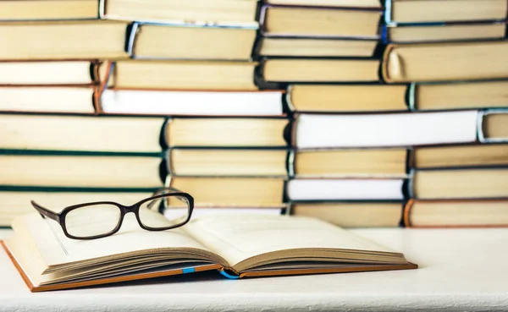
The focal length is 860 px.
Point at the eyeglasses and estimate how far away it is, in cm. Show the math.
Pixel: (114, 213)
Opposite edges: (43, 216), (192, 206)
Size in pixels = sqrt((192 - 43)^2 + (216 - 206)^2) = 149 px
True size: about 15.2 cm
Depth = focal length * true size / size in pixels = 860 * 15.2 / 149 = 87.7 cm
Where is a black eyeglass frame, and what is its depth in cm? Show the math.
Pixel: (122, 213)
Opposite edges: (42, 216), (193, 205)
Size in pixels = sqrt((193 - 42)^2 + (216 - 205)^2) = 151 px
True size: about 14.4 cm
Depth = focal length * true size / size in pixels = 860 * 14.4 / 151 = 82.0 cm
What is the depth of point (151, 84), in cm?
101.5
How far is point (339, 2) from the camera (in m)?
1.026
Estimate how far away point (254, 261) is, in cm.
77.2
